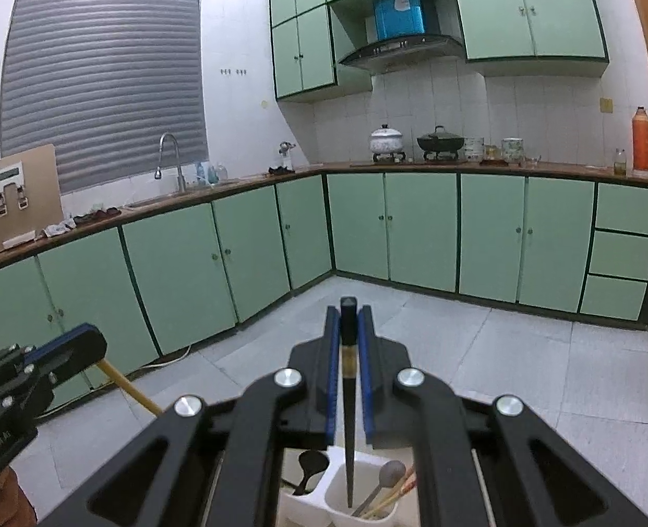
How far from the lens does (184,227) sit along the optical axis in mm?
1464

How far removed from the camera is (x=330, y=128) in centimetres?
263.2

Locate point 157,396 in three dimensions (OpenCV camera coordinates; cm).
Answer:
(-78.8, 63.3, 126.6)

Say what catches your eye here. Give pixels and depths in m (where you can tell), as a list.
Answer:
- black chopstick (349,440)
- metal spoon (391,473): 0.274 m
- black spoon (310,466): 0.315 m

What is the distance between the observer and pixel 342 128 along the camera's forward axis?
255.0 cm

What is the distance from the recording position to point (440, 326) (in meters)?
1.592

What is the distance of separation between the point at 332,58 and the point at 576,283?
6.777 ft

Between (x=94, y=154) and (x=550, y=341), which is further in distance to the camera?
(x=94, y=154)

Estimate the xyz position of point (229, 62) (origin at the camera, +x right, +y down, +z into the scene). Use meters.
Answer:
(-0.737, -1.475, 1.977)

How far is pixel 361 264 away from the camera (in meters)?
2.209

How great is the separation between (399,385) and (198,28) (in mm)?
2526

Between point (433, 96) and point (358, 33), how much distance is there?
2.584 feet

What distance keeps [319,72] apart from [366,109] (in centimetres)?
52.9

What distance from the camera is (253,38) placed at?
206.0 cm

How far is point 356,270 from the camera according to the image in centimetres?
226.6

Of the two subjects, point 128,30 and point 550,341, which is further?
point 128,30

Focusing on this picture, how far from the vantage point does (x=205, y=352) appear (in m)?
1.601

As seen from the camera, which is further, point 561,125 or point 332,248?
point 332,248
